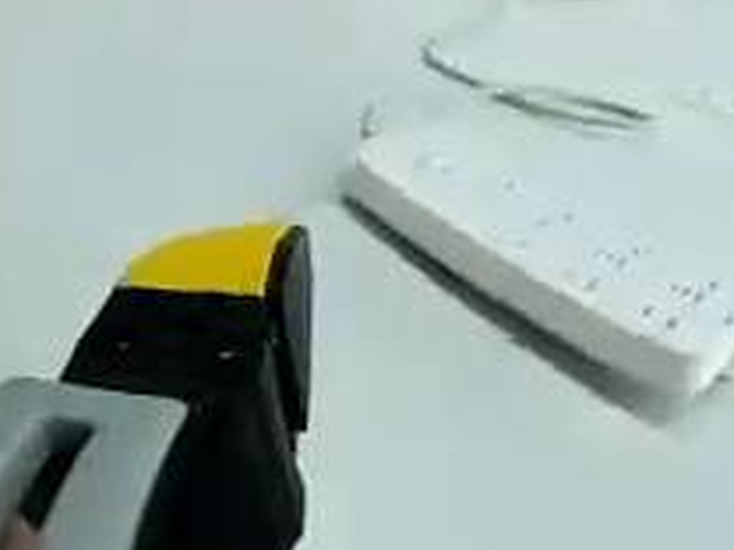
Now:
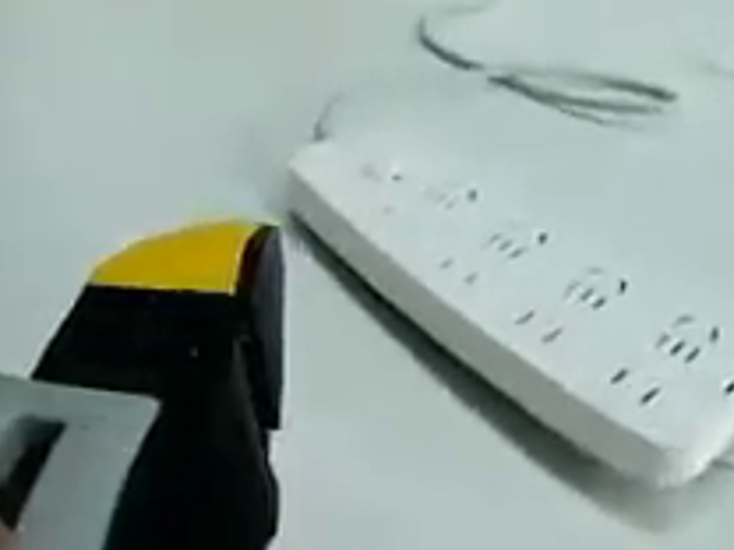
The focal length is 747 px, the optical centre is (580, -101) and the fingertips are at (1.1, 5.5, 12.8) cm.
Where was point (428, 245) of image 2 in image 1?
[483, 219]
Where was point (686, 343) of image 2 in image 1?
[693, 289]
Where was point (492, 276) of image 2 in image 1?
[537, 242]
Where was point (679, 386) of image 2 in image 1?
[691, 317]
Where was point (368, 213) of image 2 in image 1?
[430, 195]
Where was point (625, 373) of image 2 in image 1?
[651, 309]
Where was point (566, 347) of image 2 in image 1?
[603, 291]
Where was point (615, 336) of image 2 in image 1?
[639, 284]
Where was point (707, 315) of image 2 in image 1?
[707, 272]
